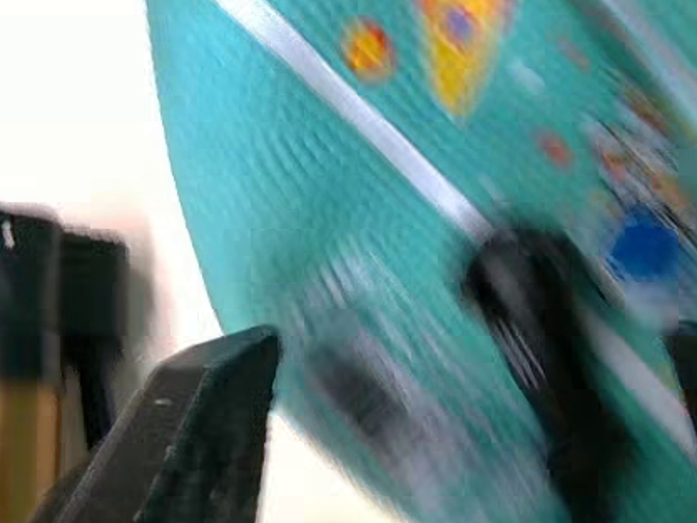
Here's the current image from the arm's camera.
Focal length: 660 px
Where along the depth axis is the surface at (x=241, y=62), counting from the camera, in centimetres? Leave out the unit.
11.2

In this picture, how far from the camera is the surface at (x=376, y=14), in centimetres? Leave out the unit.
9.9

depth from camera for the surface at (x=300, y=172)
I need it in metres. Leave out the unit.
0.115

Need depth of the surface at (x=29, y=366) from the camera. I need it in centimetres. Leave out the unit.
14.8

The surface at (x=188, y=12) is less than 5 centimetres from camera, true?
No.

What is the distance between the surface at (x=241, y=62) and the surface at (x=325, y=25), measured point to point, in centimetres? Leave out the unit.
1.7

